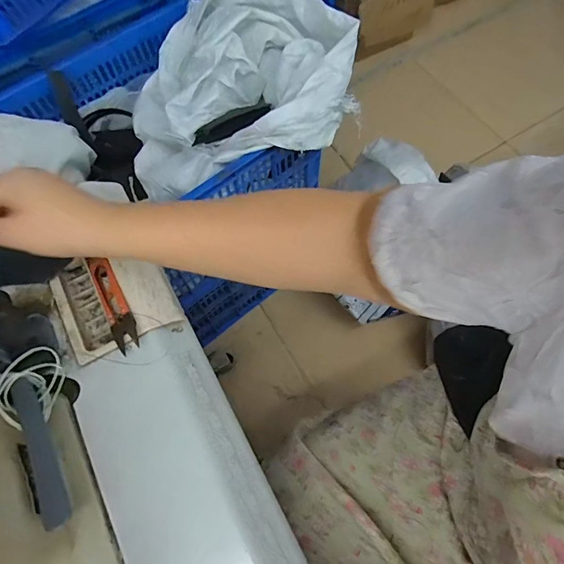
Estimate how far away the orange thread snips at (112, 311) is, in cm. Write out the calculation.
Edge pixels: (89, 258), (125, 356)
Actual size ~ 10.5 cm
Apparent size = sqrt((125 - 89)**2 + (356 - 258)**2) = 104 px
Focal length ~ 410 px
Depth = focal length * actual size / apparent size = 410 * 10.5 / 104 = 41.4 cm
